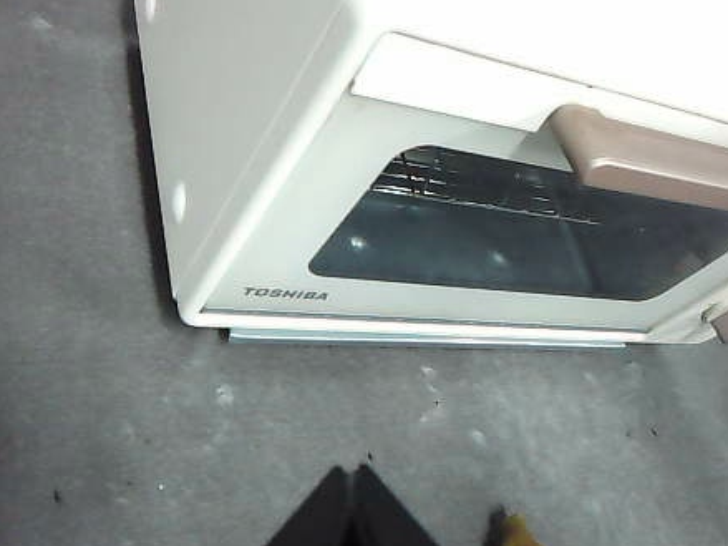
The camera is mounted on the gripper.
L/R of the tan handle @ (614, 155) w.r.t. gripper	right
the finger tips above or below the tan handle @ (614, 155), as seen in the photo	below
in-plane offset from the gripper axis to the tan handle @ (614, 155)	right: 8.3 centimeters and up: 3.1 centimeters
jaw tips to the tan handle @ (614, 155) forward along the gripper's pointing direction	14.0 centimeters
